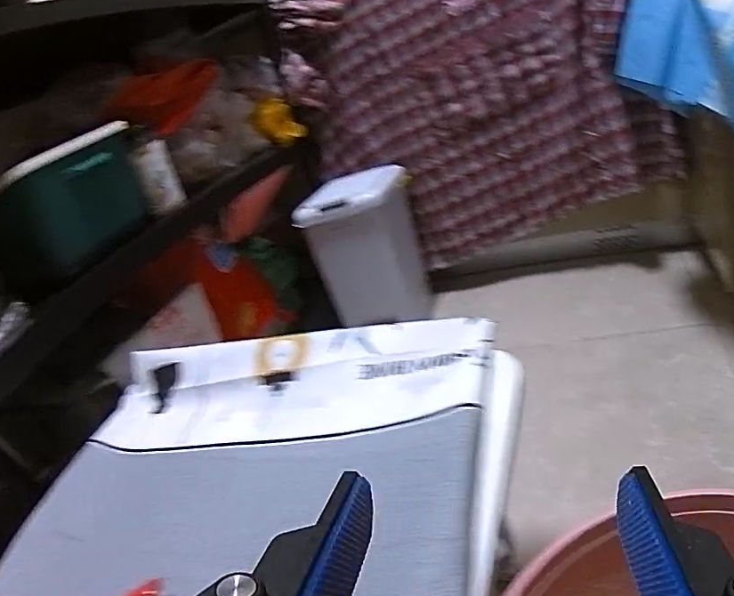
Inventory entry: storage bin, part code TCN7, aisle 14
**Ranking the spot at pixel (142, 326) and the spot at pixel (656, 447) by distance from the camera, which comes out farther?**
the spot at pixel (142, 326)

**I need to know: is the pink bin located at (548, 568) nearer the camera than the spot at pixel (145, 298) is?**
yes

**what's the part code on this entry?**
TCN7

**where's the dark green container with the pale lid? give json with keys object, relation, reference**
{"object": "dark green container", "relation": "on", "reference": "dark shelf"}

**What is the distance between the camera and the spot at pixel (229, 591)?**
roughly 7.5 cm

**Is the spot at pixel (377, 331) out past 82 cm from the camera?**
no

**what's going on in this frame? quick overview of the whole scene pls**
A gripper with two blue-padded fingers is over a surface with a grey and white printed cover, with a reddish-brown round tub at the lower right. Behind it there's a cluttered dark shelf on the left, a white lidded bin on the floor, and a checkered cloth hanging at the back. The image is a bit blurry and tilted.

